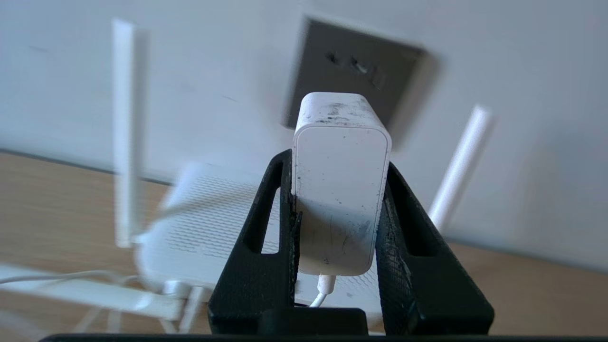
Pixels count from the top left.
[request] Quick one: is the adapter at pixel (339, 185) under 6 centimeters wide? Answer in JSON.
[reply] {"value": true}
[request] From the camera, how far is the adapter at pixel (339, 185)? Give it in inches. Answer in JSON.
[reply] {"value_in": 3.8}
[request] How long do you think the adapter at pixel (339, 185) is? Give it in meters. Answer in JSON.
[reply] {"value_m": 0.068}
